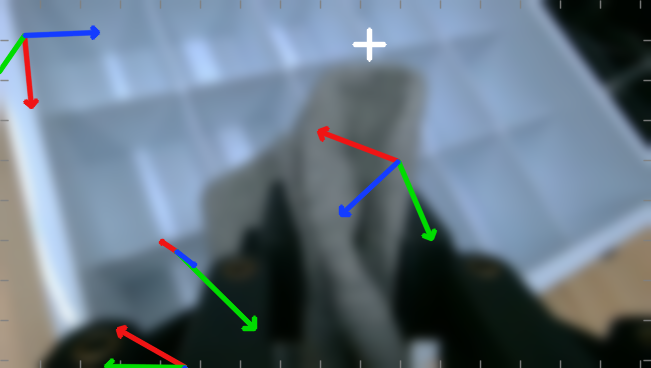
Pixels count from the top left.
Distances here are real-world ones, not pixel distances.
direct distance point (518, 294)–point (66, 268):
128 millimeters
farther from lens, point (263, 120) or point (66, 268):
Point (263, 120)
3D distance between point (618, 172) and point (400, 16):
177 millimeters
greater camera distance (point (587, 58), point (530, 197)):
Point (587, 58)
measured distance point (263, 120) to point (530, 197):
173 millimeters
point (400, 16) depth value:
283 millimeters
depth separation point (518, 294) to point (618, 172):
175 millimeters
